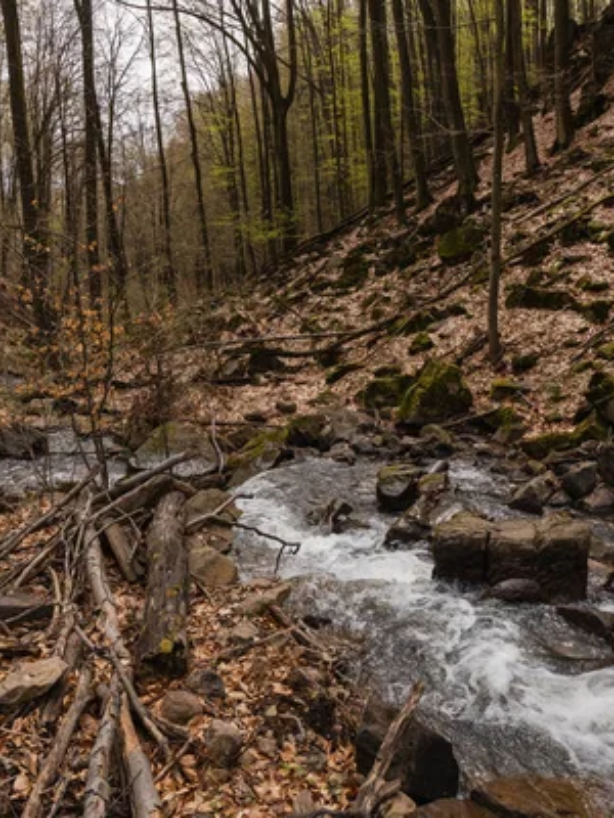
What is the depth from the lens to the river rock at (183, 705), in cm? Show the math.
Edge pixels: (157, 707), (204, 707)
True size across the view: about 30.2 cm
Size in pixels = 204 - 157 = 47 px
Focal length: about 680 px
Distance from the camera = focal length * true size / size in pixels = 680 * 30.2 / 47 = 436.9 cm
